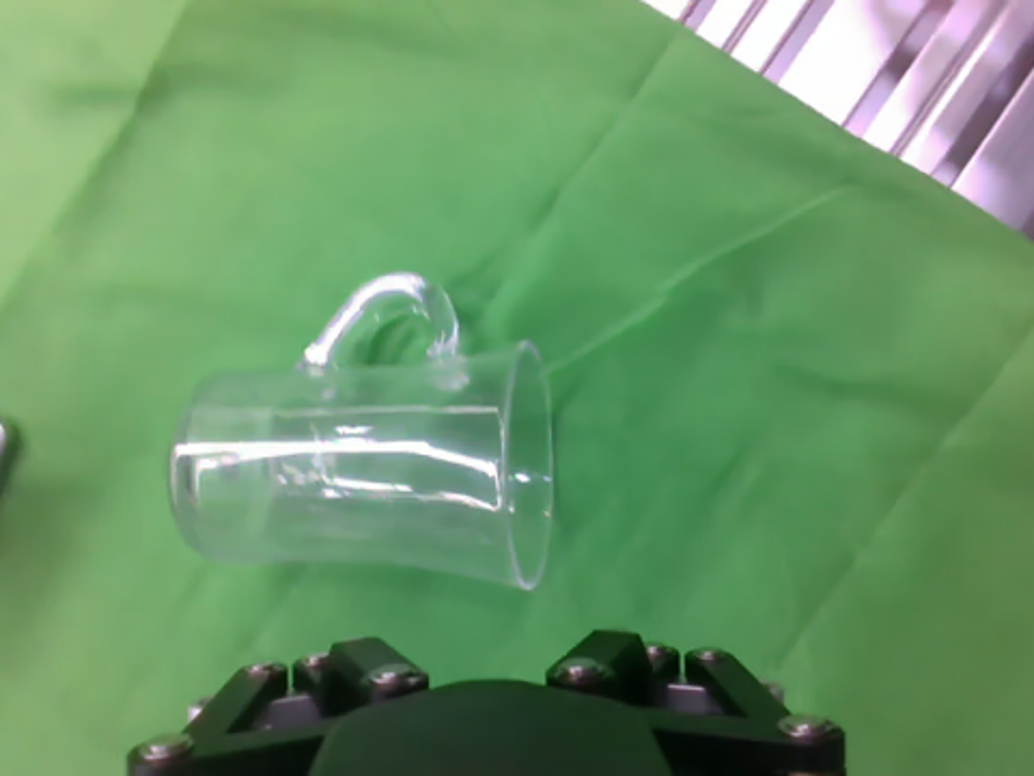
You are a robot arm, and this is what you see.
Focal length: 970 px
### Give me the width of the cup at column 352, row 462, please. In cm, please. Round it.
14

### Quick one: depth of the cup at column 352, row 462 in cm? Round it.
34

